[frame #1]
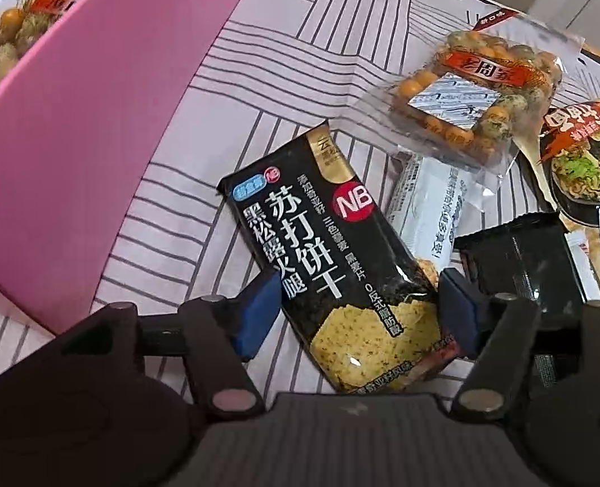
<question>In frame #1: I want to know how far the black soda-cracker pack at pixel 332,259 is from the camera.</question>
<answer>15.8 cm.</answer>
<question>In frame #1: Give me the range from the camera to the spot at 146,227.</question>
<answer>17.1 cm.</answer>
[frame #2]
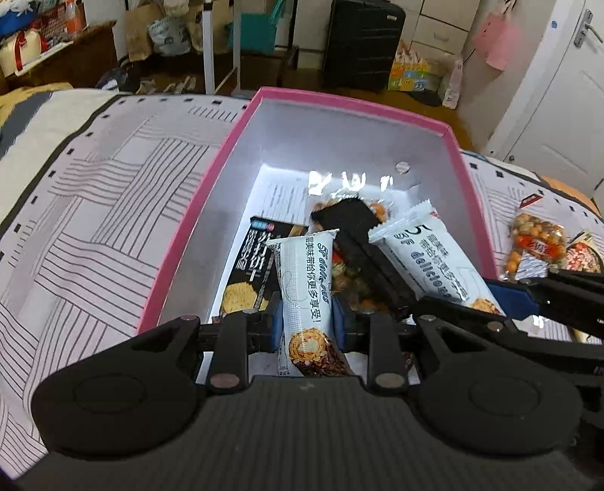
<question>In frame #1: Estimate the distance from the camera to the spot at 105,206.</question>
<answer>14.1 cm.</answer>
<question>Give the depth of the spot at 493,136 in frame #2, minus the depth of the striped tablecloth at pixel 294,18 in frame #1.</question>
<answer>79.8 cm.</answer>
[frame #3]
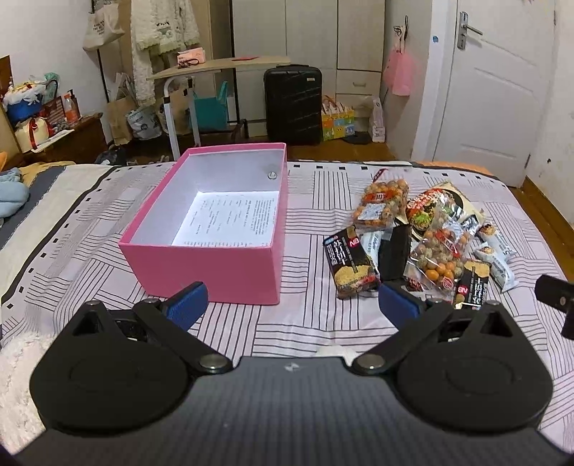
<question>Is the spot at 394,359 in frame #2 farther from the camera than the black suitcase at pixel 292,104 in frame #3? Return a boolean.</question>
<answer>False</answer>
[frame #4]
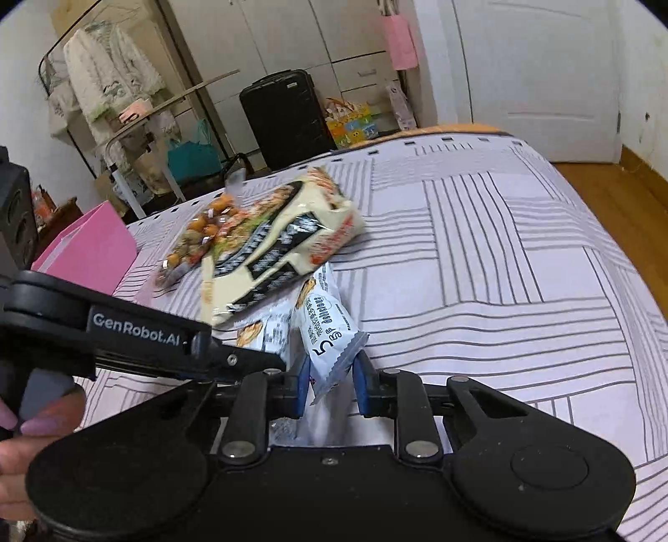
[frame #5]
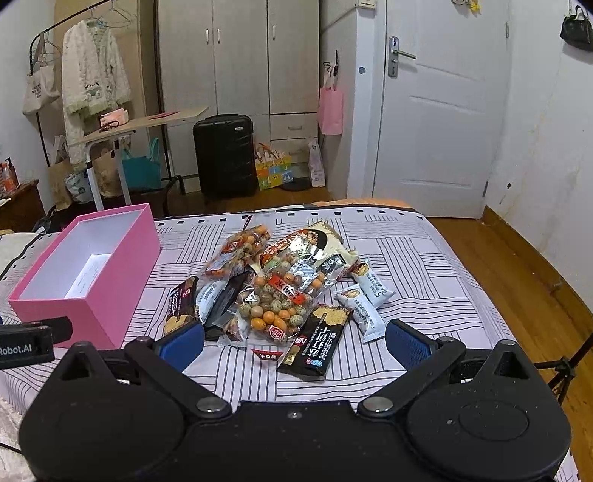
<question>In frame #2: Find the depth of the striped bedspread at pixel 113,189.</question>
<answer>28.2 cm.</answer>
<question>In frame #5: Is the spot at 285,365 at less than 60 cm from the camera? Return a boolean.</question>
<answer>True</answer>
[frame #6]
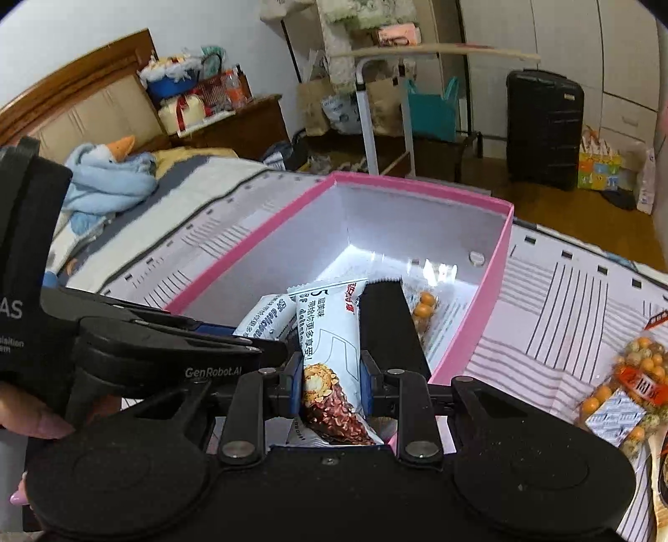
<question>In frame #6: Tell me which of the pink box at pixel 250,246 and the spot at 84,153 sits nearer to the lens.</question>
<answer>The pink box at pixel 250,246.</answer>
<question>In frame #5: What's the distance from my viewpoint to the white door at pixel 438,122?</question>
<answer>125.7 cm.</answer>
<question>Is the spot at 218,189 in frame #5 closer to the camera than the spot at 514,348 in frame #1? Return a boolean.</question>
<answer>False</answer>
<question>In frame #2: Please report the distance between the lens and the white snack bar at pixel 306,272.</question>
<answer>14.6 cm.</answer>
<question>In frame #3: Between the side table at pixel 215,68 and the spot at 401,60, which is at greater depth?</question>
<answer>The spot at 401,60.</answer>
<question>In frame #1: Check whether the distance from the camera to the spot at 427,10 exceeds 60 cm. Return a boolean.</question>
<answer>False</answer>
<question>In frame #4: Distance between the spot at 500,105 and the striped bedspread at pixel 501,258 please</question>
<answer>110.9 cm.</answer>
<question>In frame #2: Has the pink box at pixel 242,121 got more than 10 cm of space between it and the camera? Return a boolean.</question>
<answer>True</answer>
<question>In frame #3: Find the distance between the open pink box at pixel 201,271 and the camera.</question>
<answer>29.7 cm.</answer>
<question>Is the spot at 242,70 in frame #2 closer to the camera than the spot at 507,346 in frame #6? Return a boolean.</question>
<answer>False</answer>
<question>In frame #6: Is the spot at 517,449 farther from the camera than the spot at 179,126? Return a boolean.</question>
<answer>False</answer>
